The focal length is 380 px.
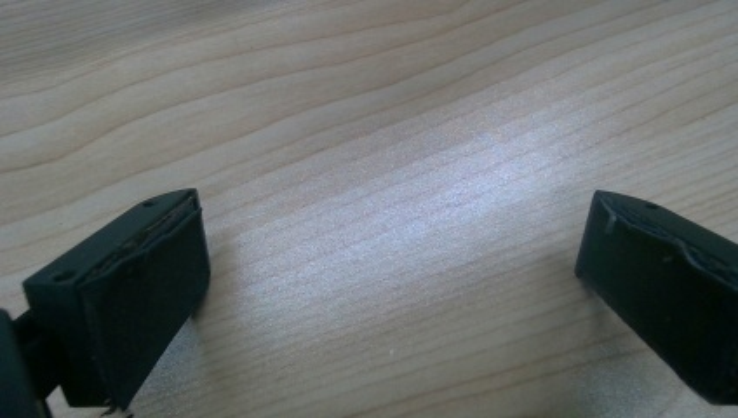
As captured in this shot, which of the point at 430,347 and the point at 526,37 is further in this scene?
the point at 526,37

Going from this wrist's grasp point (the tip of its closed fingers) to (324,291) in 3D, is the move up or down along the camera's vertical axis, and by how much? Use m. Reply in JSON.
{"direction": "down", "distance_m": 0.019}

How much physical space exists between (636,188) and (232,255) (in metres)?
0.118

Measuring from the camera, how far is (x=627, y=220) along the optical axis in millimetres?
73

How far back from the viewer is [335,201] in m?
0.107

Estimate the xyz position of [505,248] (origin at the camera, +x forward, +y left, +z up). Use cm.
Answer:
(10.3, -3.7, -1.1)

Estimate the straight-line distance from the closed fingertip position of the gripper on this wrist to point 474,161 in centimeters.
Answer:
2.7

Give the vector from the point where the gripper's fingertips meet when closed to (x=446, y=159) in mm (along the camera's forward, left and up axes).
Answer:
(1, -13, 17)

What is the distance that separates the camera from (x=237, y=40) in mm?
127

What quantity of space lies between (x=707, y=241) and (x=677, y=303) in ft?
0.040

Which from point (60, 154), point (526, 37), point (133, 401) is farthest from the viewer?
point (526, 37)

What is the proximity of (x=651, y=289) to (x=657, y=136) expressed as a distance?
0.242 feet

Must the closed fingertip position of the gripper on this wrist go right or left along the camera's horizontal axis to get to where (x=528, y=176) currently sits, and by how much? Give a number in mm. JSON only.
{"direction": "right", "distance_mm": 37}

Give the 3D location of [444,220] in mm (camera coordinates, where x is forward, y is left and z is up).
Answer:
(105, -21, -3)

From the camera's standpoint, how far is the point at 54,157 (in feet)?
0.357

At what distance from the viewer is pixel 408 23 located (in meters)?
0.133

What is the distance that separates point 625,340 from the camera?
0.312 feet

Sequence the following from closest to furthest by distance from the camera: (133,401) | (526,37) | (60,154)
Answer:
(133,401), (60,154), (526,37)

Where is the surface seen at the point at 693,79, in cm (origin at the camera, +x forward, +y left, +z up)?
(12.7, -11.0, 4.4)

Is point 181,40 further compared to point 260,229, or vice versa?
point 181,40

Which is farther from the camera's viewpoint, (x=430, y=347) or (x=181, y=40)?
(x=181, y=40)

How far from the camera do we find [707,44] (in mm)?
133

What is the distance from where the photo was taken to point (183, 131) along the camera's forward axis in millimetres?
113

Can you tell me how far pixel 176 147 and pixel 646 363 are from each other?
139 millimetres

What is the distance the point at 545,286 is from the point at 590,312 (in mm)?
13

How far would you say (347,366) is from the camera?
9.1 cm

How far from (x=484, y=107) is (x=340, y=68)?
48 millimetres
